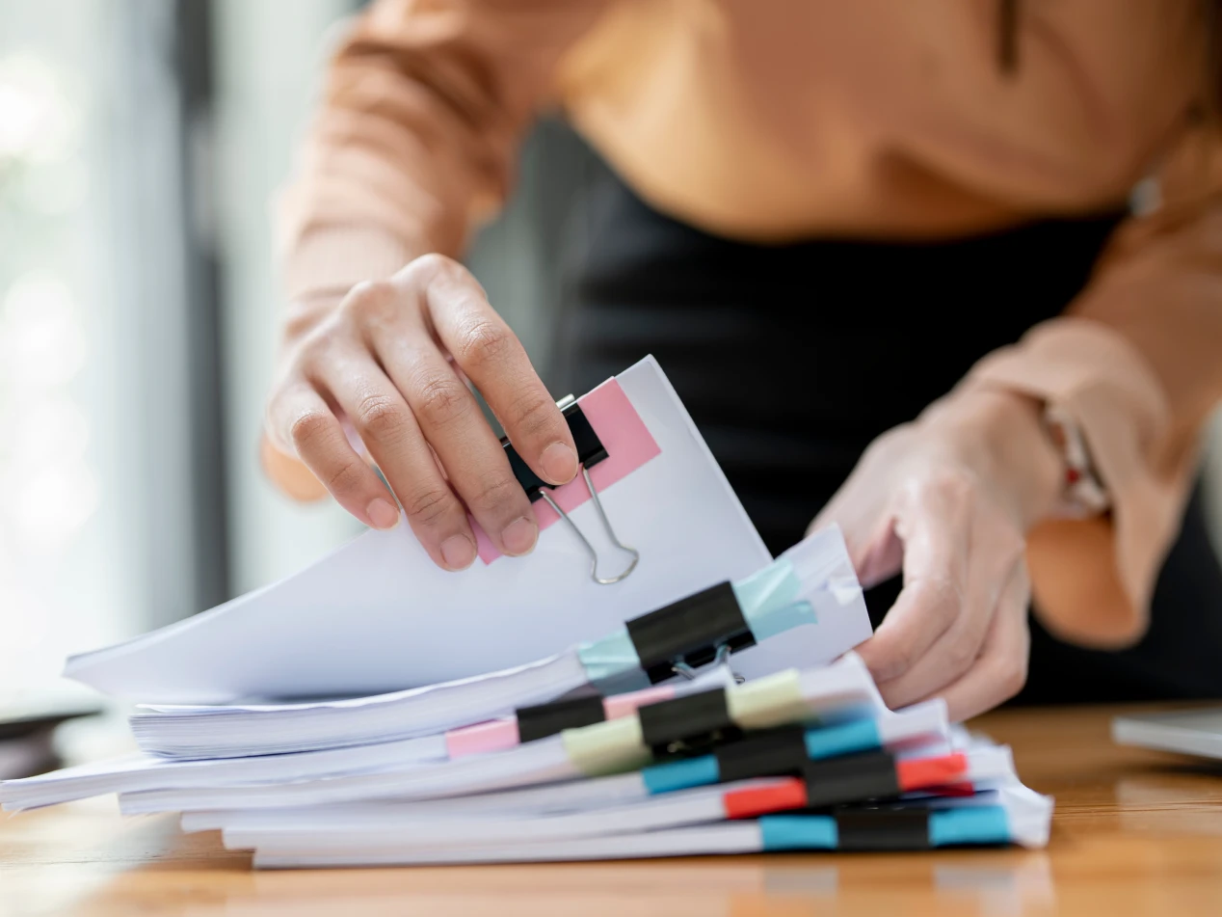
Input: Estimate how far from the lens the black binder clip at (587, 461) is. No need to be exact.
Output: 490 mm
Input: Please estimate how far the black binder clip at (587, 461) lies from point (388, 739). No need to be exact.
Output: 101 mm
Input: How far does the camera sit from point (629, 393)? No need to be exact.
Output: 486 mm
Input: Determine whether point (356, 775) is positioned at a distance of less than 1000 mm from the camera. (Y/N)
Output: Y
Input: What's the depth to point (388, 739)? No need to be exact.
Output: 455 mm
